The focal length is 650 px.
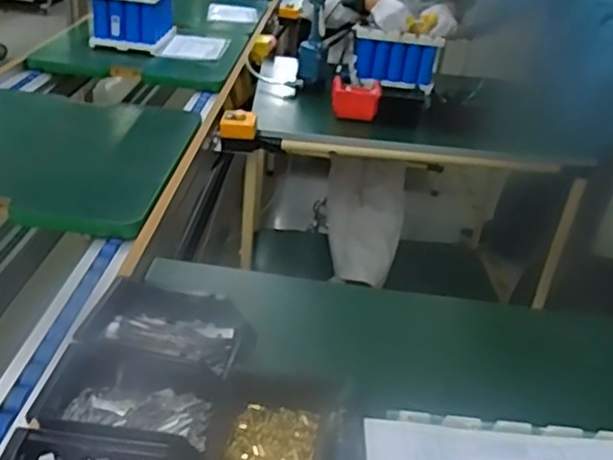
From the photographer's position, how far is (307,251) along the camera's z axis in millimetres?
2071

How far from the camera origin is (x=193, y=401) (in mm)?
685

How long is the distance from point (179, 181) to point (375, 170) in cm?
85.0

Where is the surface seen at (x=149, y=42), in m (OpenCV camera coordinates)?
(-0.410, -0.490, 1.687)

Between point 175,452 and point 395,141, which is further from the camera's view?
point 395,141

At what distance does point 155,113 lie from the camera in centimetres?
143.5

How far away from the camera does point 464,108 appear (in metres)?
1.513

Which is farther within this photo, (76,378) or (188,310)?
(188,310)

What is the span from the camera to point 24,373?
729 millimetres

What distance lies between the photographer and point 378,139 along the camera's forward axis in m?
1.519

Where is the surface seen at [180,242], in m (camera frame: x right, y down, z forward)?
(-0.320, 0.030, 1.649)

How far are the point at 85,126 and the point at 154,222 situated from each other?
1.609 ft

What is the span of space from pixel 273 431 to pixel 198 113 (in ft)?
3.028

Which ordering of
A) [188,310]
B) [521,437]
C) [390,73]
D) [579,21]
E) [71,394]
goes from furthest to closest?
[579,21] → [390,73] → [188,310] → [71,394] → [521,437]

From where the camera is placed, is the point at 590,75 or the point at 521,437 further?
the point at 590,75

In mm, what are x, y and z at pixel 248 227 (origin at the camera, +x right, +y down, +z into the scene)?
(-136, -7, 1531)

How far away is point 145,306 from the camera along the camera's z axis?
31.12 inches

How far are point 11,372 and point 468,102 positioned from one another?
1151 mm

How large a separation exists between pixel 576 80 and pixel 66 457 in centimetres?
184.8

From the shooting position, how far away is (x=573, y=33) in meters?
1.932

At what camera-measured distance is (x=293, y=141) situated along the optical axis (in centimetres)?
146.2

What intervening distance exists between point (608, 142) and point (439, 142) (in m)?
0.761

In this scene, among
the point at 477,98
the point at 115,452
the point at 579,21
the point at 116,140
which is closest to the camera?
the point at 115,452
